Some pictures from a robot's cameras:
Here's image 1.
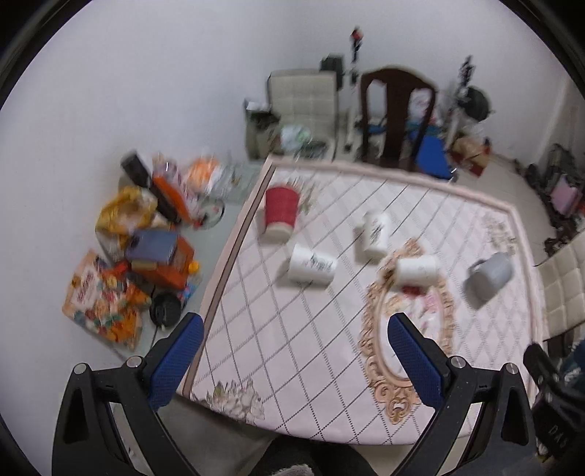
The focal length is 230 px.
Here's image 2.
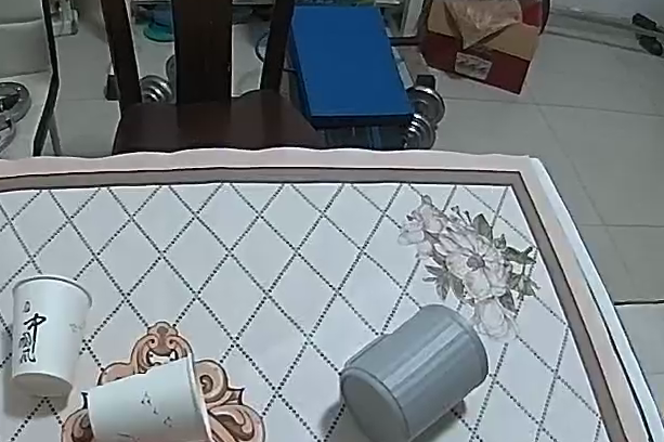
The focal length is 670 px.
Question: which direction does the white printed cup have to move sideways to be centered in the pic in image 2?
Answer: right

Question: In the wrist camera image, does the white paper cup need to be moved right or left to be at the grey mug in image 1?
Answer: right

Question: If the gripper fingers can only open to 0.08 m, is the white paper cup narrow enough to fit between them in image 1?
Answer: yes

